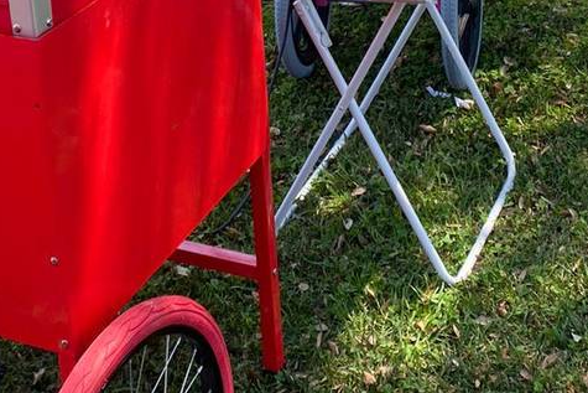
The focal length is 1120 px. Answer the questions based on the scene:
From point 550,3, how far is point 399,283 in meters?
1.77

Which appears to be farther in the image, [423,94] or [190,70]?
[423,94]

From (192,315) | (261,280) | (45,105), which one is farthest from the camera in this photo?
(261,280)

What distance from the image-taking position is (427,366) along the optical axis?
2913 mm

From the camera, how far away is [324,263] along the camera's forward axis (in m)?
3.28

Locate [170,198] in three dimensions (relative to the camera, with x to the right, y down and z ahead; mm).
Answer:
(-238, 5, 2149)

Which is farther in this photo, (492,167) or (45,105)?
(492,167)

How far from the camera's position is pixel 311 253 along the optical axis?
10.9 feet

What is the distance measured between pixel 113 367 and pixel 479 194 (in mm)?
1877

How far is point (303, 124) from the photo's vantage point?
154 inches

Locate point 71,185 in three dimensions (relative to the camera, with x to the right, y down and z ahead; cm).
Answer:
(-36, -2, 182)

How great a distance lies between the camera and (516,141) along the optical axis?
371cm

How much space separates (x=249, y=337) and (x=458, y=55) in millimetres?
1022

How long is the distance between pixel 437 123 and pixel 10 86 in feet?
7.46

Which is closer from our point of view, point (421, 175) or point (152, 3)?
point (152, 3)

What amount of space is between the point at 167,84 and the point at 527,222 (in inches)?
64.3

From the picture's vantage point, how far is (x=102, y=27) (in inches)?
72.9

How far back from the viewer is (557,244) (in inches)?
129

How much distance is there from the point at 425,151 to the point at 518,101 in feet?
1.46

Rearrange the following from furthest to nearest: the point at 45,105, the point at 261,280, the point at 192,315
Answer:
the point at 261,280 > the point at 192,315 > the point at 45,105

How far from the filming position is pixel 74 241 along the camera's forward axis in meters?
1.85

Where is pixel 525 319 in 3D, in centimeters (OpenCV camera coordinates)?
(63, 33, 304)

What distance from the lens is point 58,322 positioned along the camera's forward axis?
6.20 feet
